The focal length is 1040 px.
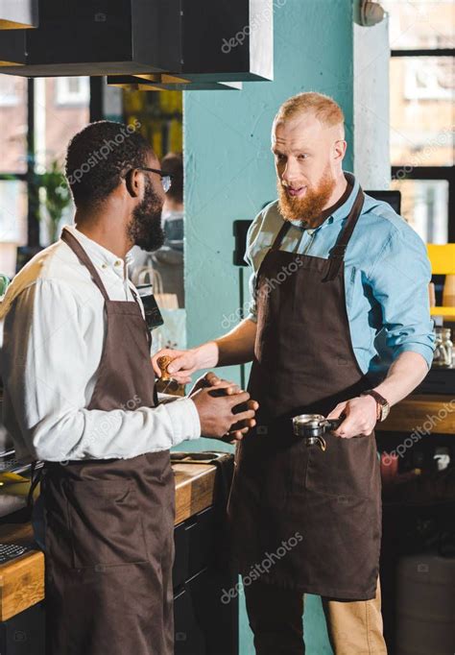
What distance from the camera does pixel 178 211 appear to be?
573 cm

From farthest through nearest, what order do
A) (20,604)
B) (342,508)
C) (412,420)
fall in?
(412,420) → (342,508) → (20,604)

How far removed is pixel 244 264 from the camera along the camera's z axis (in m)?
3.41

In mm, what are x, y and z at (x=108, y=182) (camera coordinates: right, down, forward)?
(-235, -287, 2066)

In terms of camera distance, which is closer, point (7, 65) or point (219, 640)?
point (7, 65)

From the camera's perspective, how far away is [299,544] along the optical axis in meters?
2.60

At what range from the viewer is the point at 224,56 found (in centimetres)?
234

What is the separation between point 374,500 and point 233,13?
4.04 feet

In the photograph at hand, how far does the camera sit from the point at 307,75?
327 centimetres

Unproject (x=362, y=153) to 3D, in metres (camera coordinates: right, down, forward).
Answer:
(0.44, -0.57, 3.40)

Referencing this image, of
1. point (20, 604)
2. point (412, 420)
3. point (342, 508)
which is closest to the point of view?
point (20, 604)

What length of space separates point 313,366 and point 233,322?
91 cm

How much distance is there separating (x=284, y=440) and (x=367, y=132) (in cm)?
127

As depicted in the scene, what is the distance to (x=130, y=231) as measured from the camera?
2.12 metres

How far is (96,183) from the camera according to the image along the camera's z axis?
2.05 metres

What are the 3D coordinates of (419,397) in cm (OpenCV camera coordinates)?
(61, 22, 329)

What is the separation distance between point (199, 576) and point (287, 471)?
36 cm

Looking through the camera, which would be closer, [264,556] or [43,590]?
[43,590]

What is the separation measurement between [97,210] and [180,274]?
10.9 feet

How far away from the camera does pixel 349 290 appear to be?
256 cm

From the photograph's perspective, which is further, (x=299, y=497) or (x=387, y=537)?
(x=387, y=537)

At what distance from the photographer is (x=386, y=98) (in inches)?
149

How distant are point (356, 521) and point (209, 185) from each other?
52.4 inches
